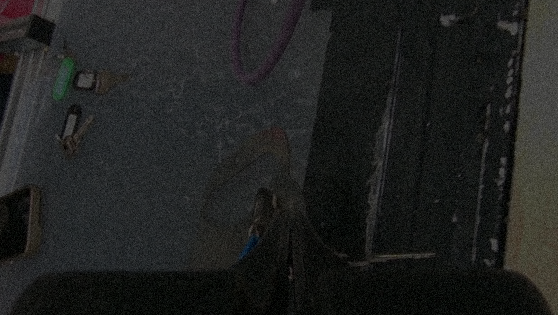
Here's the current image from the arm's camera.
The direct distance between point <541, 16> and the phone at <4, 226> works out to 52.3 centimetres.
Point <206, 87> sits 31.0 centimetres from the camera.
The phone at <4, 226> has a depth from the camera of 44.3 centimetres.
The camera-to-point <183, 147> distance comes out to 31.4 centimetres.
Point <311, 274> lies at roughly 8.0 centimetres from the camera.
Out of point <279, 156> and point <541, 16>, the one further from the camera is point <279, 156>.
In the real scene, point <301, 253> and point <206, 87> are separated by 23.8 centimetres, point to point.
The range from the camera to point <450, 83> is 20.5 centimetres.
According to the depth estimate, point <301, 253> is 9.4 centimetres from the camera.
